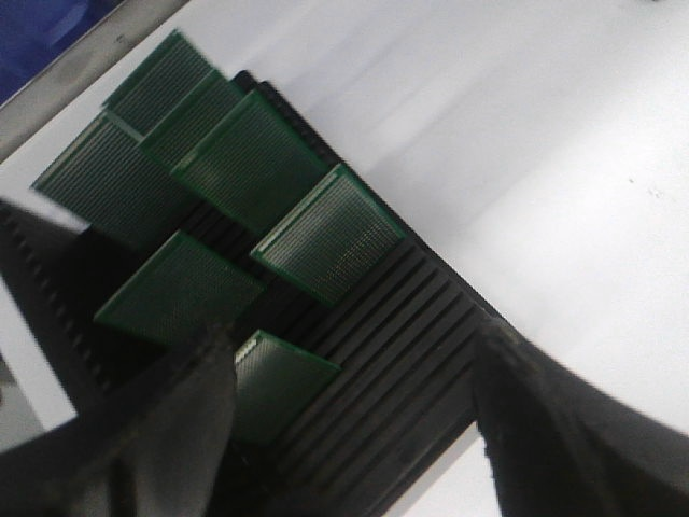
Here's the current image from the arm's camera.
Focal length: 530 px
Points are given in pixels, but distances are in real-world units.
The spot at column 198, row 40 and the spot at column 22, row 194 are 182 millimeters apart.
The picture puts the spot at column 22, row 194 at a depth of 412 millimeters.
From the viewpoint of this photo, the spot at column 366, row 292 is 303 millimeters away.
The camera is separated from the spot at column 364, row 26 by 395 millimeters.
From where the picture was taken, the spot at column 270, row 225 is about 331 millimeters away.
The camera depth at the spot at column 198, row 40 is 424 millimeters.
The camera is separated from the spot at column 303, row 17 by 409 millimeters.
